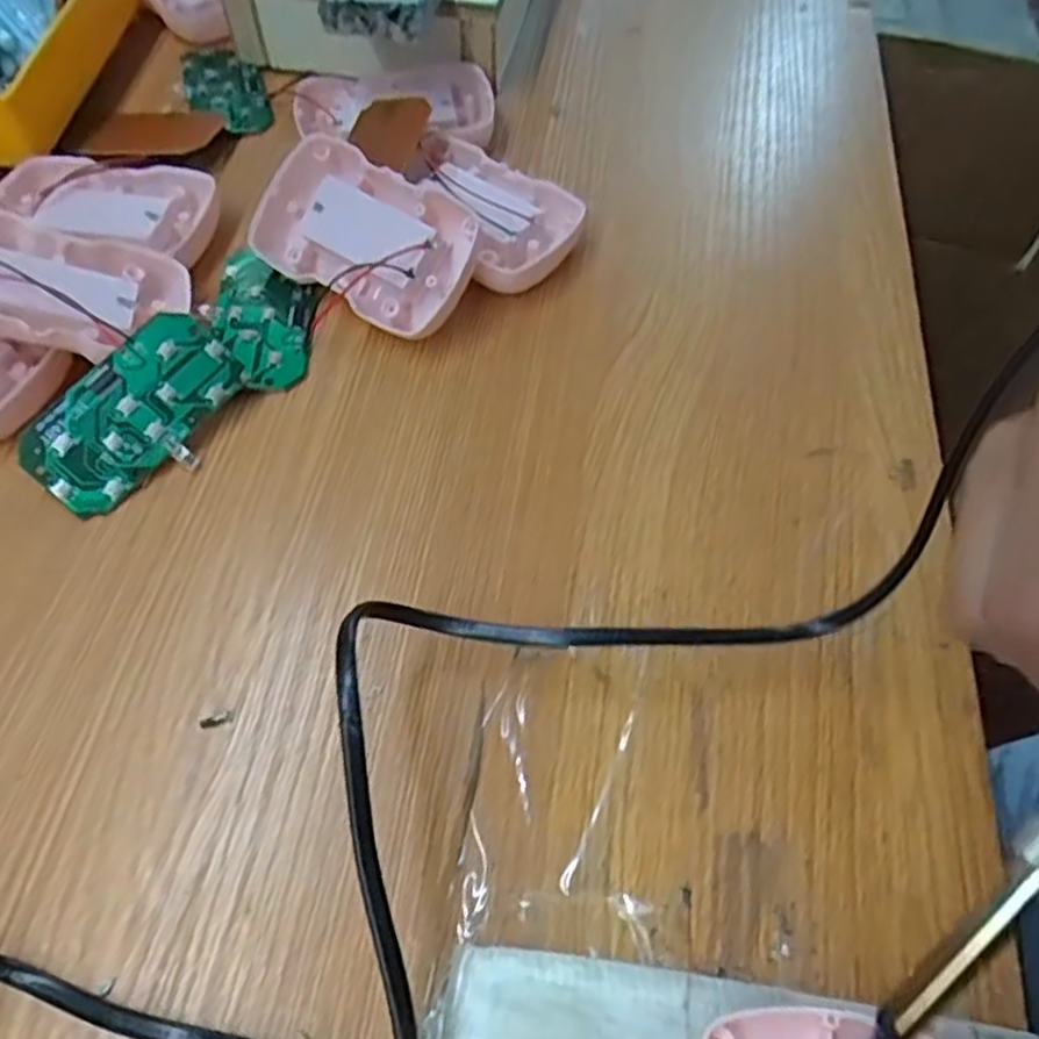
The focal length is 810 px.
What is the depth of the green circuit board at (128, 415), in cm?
27.4
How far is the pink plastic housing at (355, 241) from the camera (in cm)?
31.0
